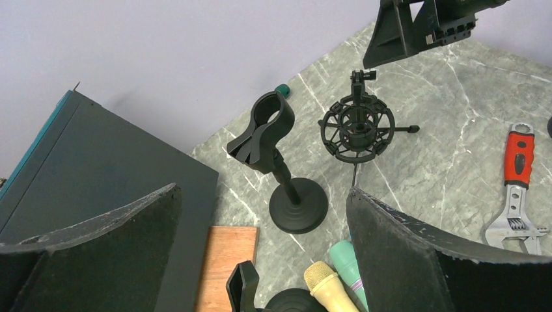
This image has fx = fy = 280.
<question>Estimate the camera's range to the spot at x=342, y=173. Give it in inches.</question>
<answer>21.3</answer>
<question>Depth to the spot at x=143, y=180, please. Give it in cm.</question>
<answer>44.9</answer>
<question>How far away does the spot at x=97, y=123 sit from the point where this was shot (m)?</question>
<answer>0.420</answer>
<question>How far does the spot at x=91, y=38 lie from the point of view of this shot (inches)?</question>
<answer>17.9</answer>
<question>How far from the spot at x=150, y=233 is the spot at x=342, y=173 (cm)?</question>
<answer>46.8</answer>
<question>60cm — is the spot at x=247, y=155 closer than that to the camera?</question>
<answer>Yes</answer>
